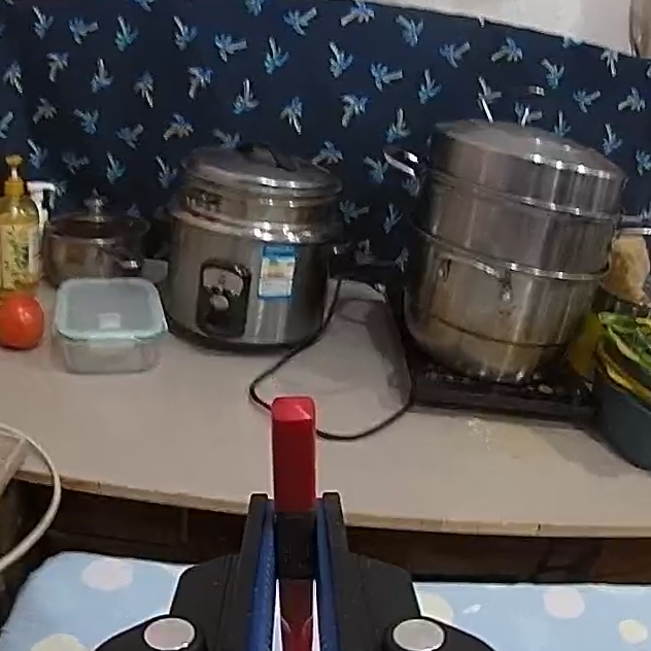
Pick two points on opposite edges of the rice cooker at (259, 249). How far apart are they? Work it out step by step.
Physical span ≈ 23.1 cm
Edges: (170, 244), (332, 254)
Span in the image = √((332 − 170)² + (254 − 244)²) = 162 px
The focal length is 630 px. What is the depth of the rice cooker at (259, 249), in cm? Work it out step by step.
Distance = focal length × physical span / span in the image = 630 × 23.1 / 162 = 89.8 cm
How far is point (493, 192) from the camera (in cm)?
73.3
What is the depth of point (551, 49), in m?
0.96
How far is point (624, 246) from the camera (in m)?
0.88
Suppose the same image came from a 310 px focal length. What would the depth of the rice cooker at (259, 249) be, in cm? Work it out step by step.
Distance = focal length × physical span / span in the image = 310 × 23.1 / 162 = 44.2 cm
